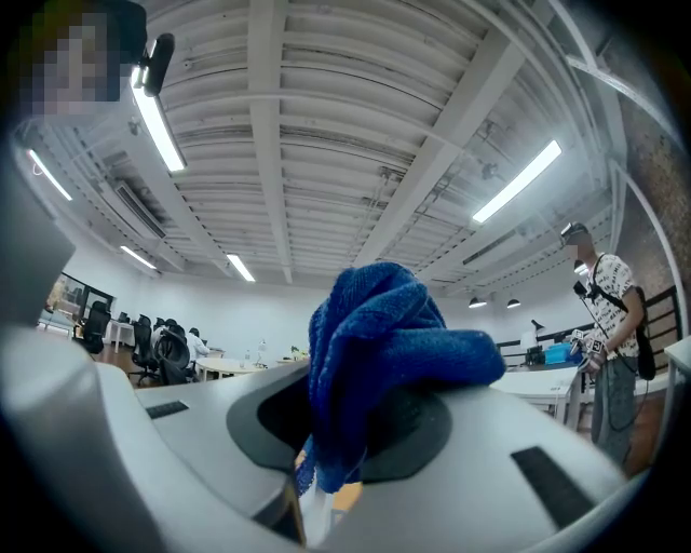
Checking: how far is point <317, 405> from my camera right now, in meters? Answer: 0.069 m, roughly.
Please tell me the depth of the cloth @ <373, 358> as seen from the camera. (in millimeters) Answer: About 73 mm.
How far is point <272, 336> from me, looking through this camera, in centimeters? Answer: I'd say 330.1 cm.
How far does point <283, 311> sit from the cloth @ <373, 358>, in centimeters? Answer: Roughly 382.5 cm in a straight line.
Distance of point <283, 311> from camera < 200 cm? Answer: no
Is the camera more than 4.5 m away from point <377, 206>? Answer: no
